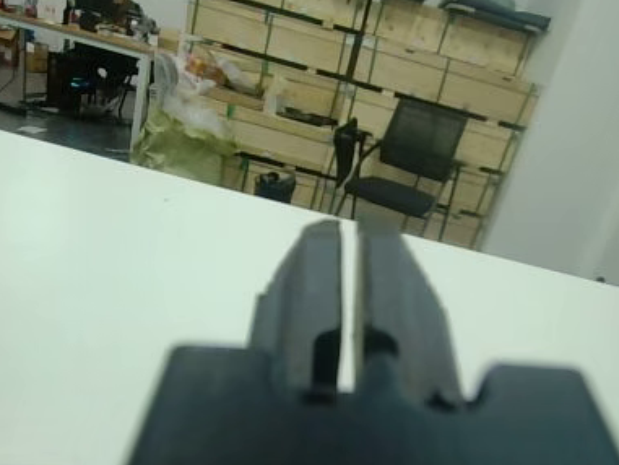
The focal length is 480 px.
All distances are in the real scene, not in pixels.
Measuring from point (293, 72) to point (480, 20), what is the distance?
3.432 feet

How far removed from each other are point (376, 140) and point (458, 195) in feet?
1.896

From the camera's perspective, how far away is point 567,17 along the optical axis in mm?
2326

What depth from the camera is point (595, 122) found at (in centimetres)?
234.1

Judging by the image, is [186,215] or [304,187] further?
[304,187]

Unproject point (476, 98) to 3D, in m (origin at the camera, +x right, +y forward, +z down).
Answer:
(0.915, 2.619, -0.731)

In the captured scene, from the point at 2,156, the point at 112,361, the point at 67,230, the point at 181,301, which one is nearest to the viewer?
the point at 112,361

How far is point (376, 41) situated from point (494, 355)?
2541mm

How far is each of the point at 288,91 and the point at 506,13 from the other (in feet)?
4.018

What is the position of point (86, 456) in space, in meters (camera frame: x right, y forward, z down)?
(-0.097, 0.210, 0.098)

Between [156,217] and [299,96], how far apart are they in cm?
244.0

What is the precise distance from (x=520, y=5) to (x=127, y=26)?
240.9cm

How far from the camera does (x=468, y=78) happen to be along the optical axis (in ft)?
8.542

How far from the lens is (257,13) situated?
106.49 inches

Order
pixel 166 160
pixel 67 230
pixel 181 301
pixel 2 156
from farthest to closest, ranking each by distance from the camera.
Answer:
pixel 166 160 > pixel 2 156 > pixel 67 230 > pixel 181 301

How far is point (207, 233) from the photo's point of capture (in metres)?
0.452

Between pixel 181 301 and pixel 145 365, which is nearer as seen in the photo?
pixel 145 365

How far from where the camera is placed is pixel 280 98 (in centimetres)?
270.7

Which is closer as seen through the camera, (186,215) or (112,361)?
(112,361)

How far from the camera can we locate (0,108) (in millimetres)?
3274

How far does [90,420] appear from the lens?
229mm

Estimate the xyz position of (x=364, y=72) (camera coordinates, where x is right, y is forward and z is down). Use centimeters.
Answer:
(30.6, 269.0, -87.7)

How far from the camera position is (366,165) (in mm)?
2607
